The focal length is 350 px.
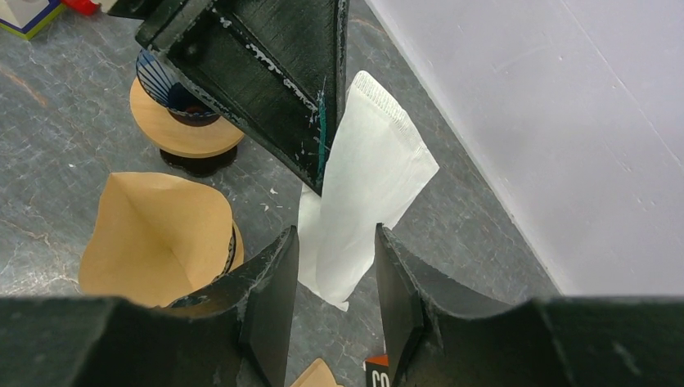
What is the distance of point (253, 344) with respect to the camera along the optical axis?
0.229ft

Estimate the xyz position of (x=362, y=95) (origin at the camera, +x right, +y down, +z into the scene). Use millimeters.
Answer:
(8, -38, 136)

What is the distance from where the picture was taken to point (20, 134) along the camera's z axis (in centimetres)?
38.3

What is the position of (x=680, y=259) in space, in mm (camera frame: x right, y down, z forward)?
(453, 89, 472)

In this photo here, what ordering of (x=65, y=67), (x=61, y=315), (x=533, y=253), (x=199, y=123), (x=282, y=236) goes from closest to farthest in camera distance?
(x=61, y=315) → (x=282, y=236) → (x=199, y=123) → (x=65, y=67) → (x=533, y=253)

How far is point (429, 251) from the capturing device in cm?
53.2

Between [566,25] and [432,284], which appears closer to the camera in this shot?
[432,284]

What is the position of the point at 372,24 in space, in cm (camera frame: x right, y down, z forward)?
(5.7, -31.3, 65.2)

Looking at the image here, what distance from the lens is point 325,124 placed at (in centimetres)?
13.4

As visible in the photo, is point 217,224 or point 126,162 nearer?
point 217,224

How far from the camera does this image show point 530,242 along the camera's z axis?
618mm

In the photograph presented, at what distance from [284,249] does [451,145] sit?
0.561m

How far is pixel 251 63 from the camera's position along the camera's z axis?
12.1 centimetres

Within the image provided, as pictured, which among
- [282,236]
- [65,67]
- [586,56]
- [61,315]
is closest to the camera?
[61,315]

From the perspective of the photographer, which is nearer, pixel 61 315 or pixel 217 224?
pixel 61 315

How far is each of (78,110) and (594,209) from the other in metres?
0.713

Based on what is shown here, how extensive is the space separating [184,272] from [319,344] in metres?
0.215

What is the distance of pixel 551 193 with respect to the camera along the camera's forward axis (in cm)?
57.2

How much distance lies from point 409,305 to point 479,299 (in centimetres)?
1.5

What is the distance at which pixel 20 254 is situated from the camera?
349 millimetres

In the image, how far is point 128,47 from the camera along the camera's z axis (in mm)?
461

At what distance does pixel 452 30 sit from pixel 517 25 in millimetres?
108

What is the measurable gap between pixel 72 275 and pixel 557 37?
654 mm
